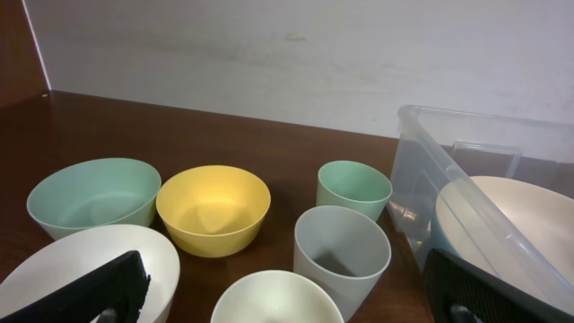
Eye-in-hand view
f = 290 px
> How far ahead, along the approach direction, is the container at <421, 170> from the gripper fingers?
207 mm
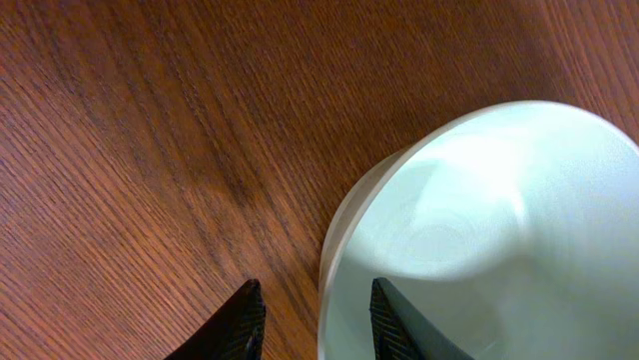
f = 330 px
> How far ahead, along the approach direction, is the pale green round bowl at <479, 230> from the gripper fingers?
48 mm
